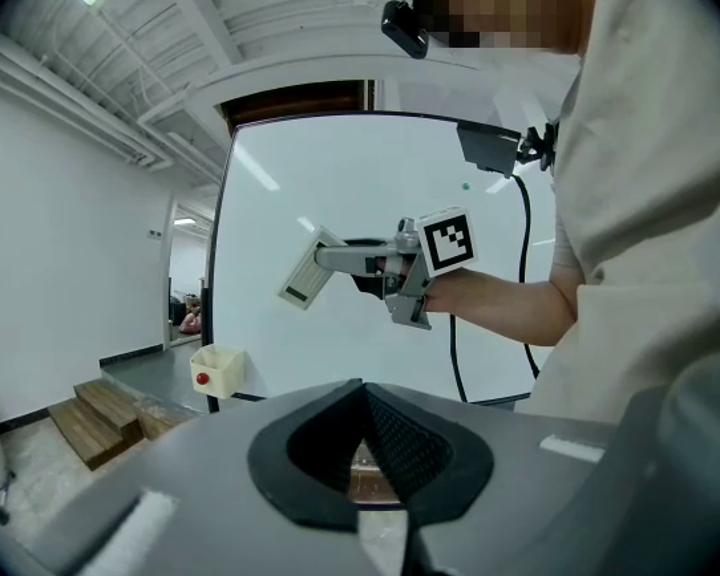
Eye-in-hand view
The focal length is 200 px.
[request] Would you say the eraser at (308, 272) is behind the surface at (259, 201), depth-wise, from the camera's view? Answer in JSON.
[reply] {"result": false}
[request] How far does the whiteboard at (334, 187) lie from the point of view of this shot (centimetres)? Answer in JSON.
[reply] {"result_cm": 51.8}
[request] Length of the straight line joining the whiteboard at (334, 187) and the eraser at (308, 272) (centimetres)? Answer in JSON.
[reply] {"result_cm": 37.2}
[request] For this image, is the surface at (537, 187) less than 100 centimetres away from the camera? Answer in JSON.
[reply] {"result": true}
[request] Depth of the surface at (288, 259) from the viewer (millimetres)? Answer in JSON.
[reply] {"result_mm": 516}
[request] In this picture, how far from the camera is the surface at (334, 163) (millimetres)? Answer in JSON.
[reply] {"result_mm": 520}
